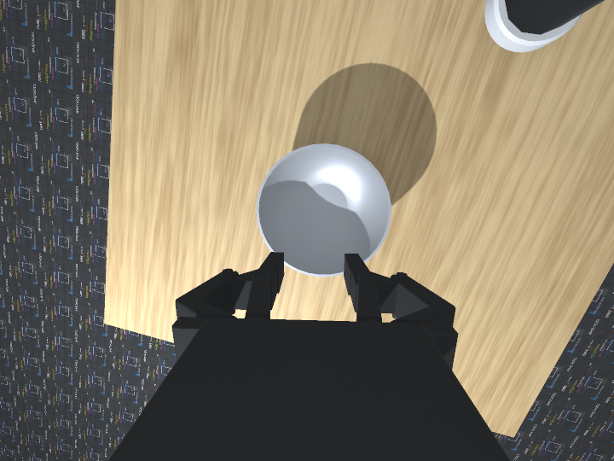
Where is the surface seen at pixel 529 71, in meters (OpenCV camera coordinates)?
(0.245, -0.175, 0.299)

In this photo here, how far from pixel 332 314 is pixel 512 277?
0.244 m

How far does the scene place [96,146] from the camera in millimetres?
1150

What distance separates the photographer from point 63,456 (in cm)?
164.8

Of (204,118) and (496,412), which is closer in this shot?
(204,118)

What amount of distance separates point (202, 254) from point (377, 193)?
260 mm

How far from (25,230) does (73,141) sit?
0.529m

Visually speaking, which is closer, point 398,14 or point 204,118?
point 398,14

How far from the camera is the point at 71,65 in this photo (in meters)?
1.080

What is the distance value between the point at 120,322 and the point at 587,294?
67.6 cm

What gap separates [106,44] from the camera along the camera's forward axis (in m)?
1.047

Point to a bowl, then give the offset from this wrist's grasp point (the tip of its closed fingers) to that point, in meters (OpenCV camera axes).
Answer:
[323,208], offset (0.018, -0.048, 0.200)

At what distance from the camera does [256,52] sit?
1.059 feet

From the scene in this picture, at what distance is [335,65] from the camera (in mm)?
317

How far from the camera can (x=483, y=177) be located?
33.0cm

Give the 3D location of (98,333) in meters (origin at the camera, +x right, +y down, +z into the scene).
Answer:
(-1.071, 0.528, 1.391)

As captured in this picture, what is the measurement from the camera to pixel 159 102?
34.9 centimetres

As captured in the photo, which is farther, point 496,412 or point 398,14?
point 496,412
